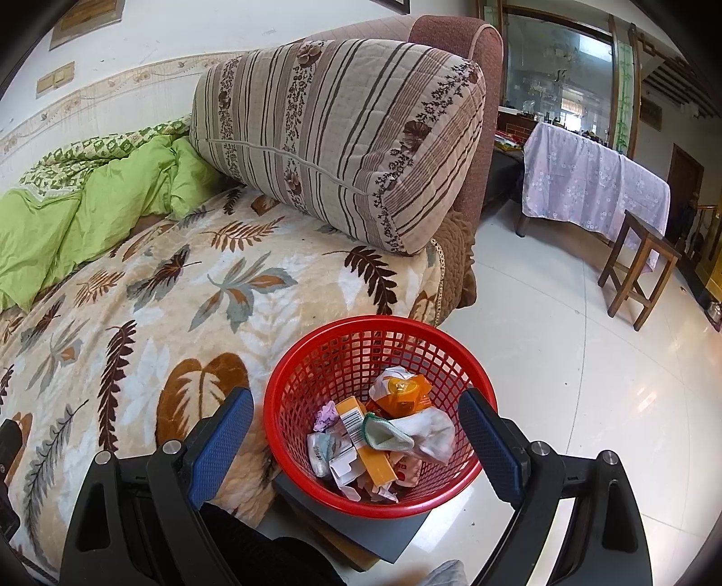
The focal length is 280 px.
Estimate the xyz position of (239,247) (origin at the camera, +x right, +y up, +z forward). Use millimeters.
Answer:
(-207, 114, 454)

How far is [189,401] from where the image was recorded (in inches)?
8.93

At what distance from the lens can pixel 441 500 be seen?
15.7 centimetres

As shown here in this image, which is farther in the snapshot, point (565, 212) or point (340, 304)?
point (565, 212)

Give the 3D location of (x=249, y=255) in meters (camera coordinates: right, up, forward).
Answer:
(-0.176, 0.091, 0.427)

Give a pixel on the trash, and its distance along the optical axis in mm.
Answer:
[384, 433], 240 mm

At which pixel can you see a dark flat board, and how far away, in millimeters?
(361, 528), 269 millimeters

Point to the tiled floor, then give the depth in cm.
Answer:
(564, 361), 76.5 cm

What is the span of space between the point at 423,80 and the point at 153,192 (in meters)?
0.73

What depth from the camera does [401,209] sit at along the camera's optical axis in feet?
1.09

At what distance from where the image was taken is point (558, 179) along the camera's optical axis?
1138 millimetres

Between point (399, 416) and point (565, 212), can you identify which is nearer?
point (399, 416)

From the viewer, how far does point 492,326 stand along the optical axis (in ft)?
2.97

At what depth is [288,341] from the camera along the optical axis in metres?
0.29

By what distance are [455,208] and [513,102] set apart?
2.66 meters

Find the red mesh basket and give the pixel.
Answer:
[289, 406]

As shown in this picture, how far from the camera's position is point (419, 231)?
0.37m

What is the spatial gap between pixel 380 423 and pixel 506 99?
3.22m

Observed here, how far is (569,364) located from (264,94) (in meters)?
1.17

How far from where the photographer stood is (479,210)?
2.246 ft

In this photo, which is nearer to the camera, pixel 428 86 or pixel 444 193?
pixel 428 86
